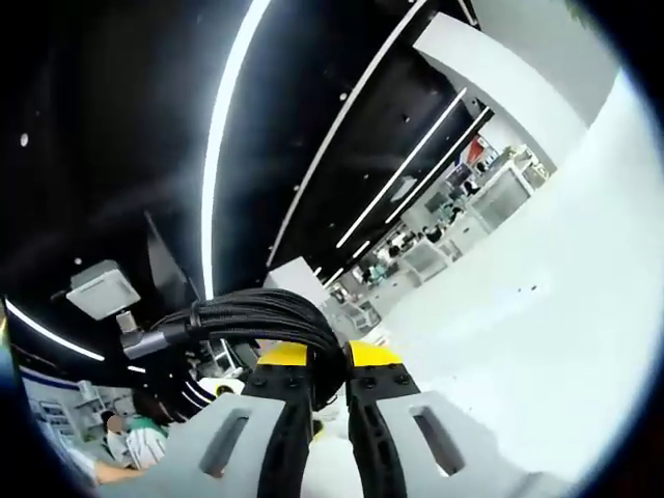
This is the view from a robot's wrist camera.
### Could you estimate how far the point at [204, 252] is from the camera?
2.81 metres

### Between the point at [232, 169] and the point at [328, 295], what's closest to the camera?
The point at [232, 169]

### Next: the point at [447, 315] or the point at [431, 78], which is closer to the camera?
The point at [447, 315]

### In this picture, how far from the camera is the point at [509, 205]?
1.02 metres

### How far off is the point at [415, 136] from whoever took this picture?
3.69 metres

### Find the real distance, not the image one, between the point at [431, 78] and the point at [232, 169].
3.26 metres

